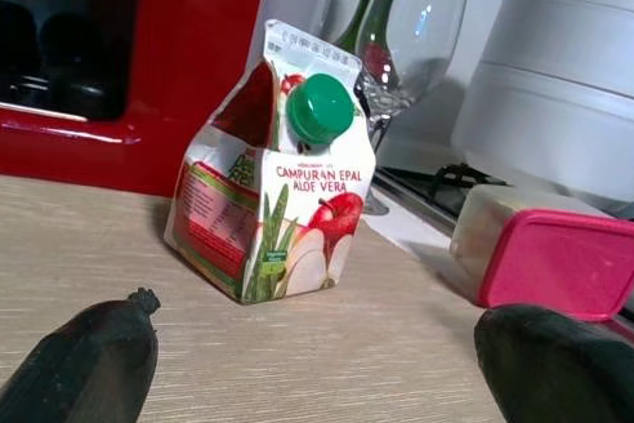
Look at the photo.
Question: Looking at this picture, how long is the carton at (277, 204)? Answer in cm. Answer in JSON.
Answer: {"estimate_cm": 12.2}

